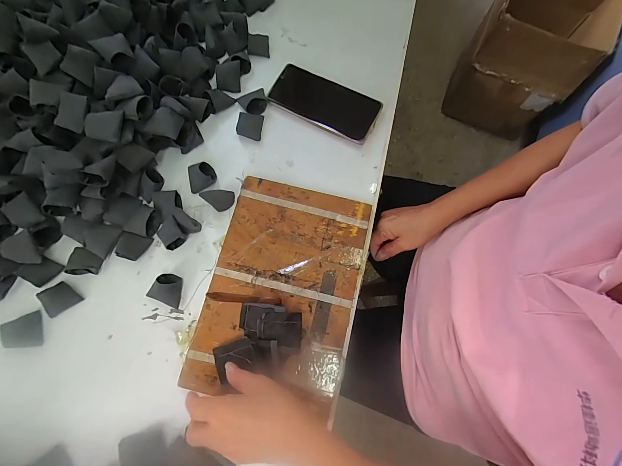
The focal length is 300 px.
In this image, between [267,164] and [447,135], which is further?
[447,135]

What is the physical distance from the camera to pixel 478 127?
123.6cm

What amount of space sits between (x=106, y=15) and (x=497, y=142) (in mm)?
1355

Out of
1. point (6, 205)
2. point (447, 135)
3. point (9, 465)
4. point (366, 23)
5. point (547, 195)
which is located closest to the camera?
point (547, 195)

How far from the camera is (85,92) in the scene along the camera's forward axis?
391 millimetres

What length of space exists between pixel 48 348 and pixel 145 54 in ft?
1.313

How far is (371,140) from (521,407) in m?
0.352

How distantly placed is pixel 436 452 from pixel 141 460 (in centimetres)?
36.1

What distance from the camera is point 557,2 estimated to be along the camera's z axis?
3.466ft

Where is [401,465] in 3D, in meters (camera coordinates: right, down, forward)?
(0.119, 0.305, 0.392)

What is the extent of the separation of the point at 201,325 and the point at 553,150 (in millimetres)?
467

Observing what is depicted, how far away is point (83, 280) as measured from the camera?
386 mm

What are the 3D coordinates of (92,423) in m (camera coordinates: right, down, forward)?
(-0.254, 0.221, 0.347)

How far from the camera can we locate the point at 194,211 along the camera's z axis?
1.357 feet

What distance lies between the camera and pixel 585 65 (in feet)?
3.004

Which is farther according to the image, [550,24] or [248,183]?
[550,24]

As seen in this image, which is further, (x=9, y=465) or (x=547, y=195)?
(x=9, y=465)

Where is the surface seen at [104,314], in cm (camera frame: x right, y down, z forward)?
(-26.2, 10.4, 37.9)

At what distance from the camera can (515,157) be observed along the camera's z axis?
0.382 metres

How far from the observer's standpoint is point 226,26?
1.549 ft

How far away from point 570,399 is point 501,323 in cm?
6.5

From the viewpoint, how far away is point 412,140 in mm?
1281

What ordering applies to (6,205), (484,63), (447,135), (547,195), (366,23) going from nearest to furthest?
1. (547,195)
2. (6,205)
3. (366,23)
4. (484,63)
5. (447,135)
